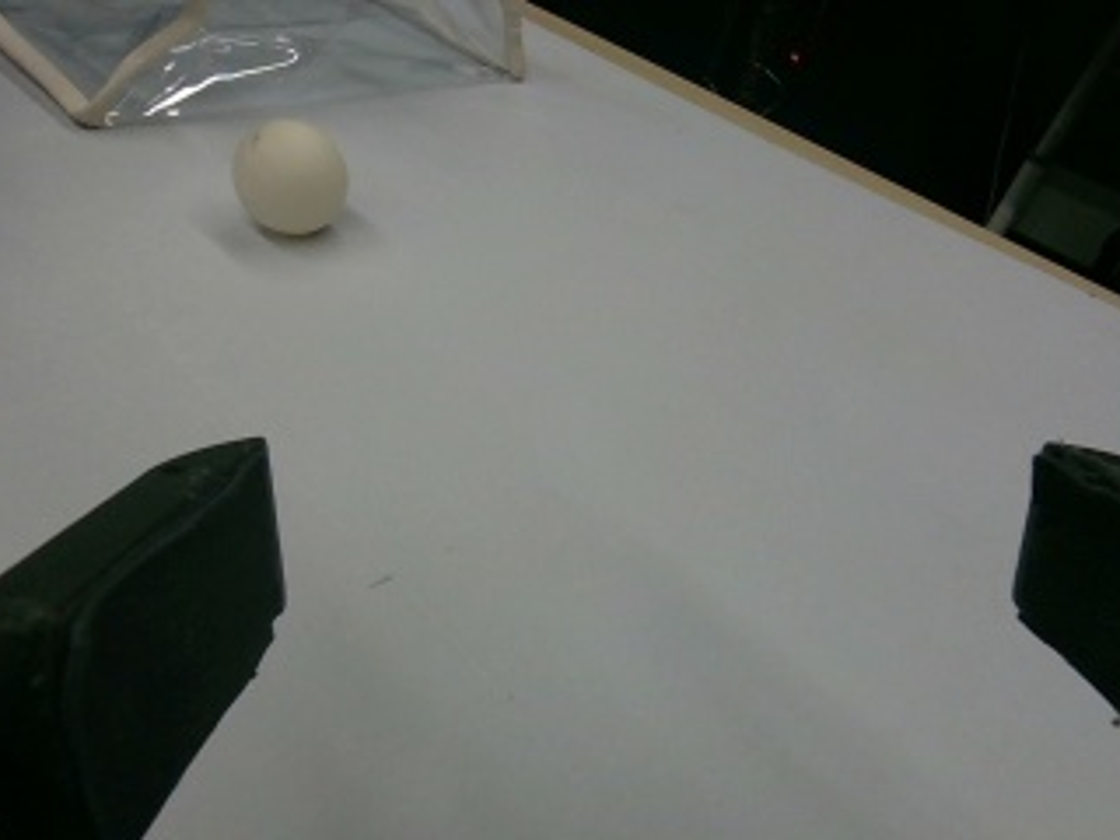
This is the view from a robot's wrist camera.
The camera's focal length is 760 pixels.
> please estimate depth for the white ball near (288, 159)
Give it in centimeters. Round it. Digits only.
26
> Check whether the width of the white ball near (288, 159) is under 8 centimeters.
yes
